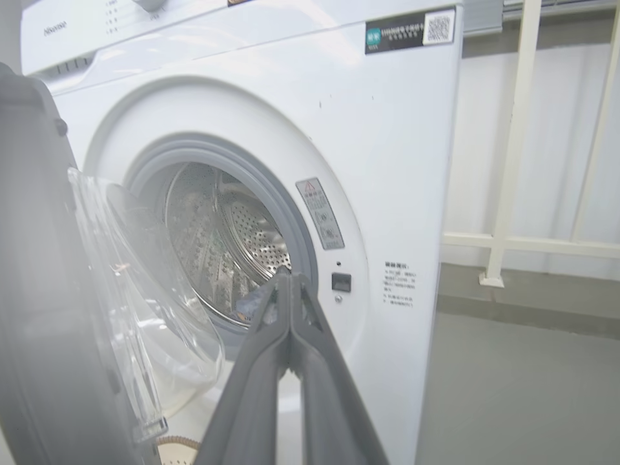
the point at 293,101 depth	0.29 m
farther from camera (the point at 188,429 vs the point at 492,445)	the point at 492,445
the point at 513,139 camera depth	0.90 m
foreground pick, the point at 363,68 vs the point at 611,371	the point at 363,68
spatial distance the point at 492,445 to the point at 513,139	0.74 m
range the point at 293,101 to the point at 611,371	1.02 m
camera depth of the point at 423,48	0.24 m
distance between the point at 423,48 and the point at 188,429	0.63 m
